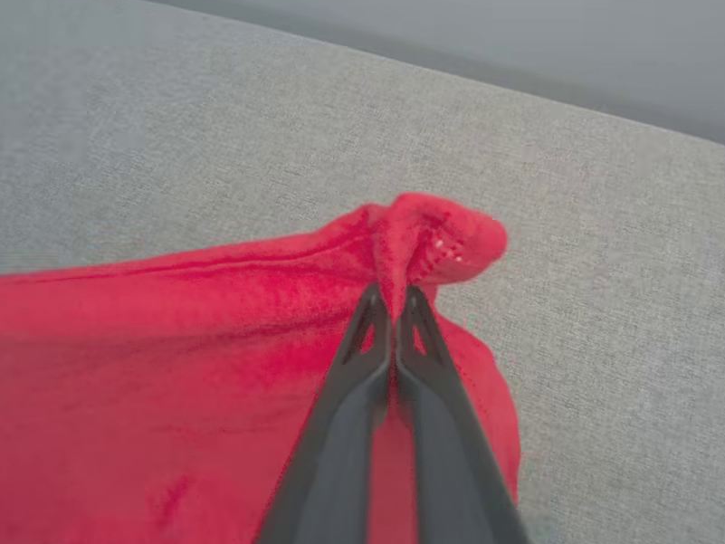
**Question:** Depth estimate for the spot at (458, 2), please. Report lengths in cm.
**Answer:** 44.3 cm, roughly.

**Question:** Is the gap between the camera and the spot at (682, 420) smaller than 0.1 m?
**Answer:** No.

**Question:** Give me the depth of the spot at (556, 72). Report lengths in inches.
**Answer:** 18.3 in.

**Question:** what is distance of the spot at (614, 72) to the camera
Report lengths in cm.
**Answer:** 43.3 cm or so.

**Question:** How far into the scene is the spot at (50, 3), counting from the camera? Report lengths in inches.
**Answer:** It's 14.6 in away.

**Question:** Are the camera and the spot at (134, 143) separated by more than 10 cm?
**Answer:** Yes.

